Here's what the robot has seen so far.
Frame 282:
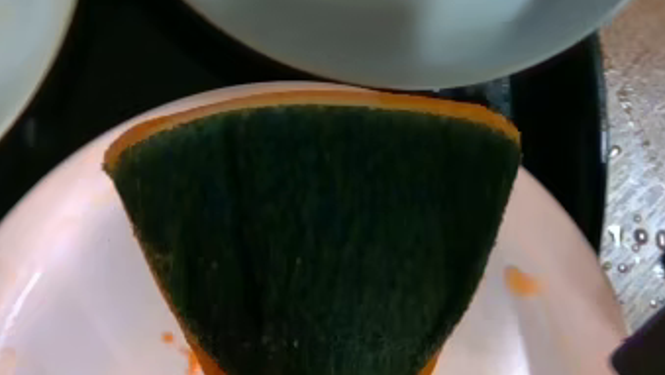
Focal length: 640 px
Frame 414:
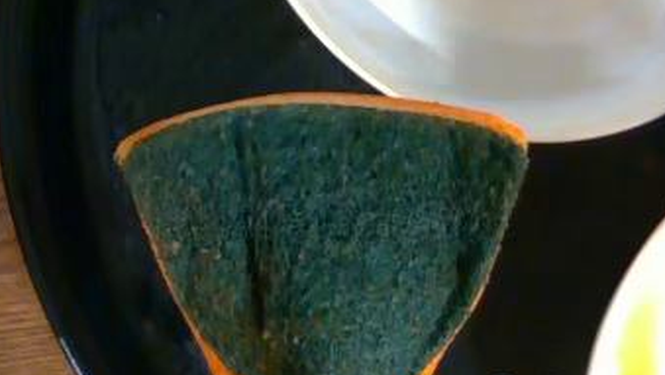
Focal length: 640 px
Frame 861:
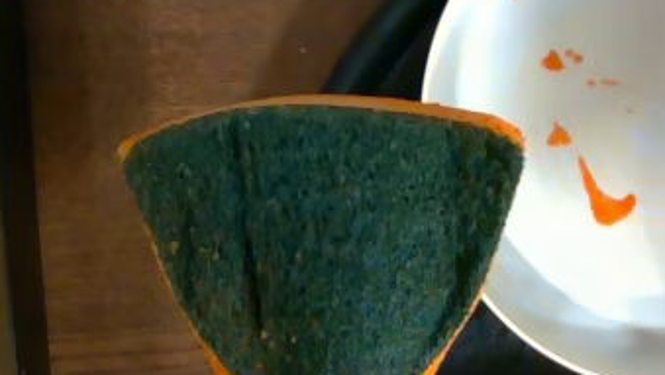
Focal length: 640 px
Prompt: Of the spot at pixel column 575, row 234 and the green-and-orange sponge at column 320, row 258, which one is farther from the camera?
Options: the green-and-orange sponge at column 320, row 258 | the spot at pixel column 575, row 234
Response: the spot at pixel column 575, row 234

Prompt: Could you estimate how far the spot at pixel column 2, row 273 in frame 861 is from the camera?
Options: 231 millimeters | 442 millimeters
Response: 231 millimeters

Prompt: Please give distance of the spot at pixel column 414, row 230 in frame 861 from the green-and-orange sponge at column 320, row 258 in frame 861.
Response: 14 millimeters

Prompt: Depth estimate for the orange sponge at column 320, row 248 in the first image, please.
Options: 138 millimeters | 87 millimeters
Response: 87 millimeters

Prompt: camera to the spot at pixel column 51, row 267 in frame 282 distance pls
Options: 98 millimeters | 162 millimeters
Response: 162 millimeters

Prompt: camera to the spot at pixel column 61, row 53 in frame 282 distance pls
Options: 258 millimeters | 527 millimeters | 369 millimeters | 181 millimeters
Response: 181 millimeters

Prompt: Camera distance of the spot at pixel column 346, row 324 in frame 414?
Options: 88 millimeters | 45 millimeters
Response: 88 millimeters

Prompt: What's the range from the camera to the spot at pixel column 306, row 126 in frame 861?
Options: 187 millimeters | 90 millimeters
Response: 90 millimeters

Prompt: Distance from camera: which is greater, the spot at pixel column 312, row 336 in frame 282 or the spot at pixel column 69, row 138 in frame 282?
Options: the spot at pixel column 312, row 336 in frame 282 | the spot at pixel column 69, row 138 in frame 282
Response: the spot at pixel column 69, row 138 in frame 282

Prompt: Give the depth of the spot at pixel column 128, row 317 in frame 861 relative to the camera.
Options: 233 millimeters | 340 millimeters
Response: 233 millimeters

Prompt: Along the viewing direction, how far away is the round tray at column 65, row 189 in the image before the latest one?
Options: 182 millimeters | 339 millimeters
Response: 182 millimeters

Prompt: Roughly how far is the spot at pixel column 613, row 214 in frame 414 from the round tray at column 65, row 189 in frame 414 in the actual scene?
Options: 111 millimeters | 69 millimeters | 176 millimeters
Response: 176 millimeters

